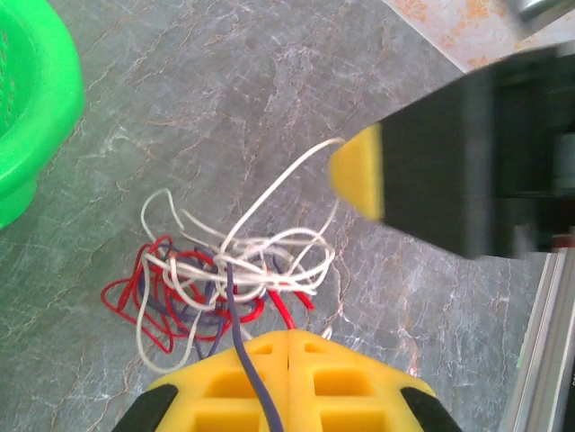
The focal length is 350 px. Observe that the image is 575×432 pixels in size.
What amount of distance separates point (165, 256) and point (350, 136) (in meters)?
0.186

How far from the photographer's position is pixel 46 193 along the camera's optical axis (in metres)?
0.206

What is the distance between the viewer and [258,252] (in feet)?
0.770

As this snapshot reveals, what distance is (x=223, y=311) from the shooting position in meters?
0.211

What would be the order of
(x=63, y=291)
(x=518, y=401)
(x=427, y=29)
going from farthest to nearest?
(x=427, y=29) > (x=518, y=401) > (x=63, y=291)

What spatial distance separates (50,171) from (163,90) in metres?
0.098

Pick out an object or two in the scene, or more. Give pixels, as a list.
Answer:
- cables (225, 270)

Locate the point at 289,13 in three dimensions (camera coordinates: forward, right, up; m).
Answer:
(0.345, 0.007, 0.200)

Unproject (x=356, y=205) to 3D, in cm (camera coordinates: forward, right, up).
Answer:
(13.6, 2.8, 0.4)

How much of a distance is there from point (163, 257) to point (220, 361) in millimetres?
152

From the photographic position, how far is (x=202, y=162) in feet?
0.817

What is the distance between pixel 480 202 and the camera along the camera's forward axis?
0.109 meters

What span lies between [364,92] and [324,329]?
8.87 inches

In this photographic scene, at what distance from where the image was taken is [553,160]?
0.099m

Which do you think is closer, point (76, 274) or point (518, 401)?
point (76, 274)

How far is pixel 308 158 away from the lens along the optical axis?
0.282 metres

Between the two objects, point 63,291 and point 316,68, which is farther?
point 316,68

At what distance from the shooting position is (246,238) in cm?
23.7
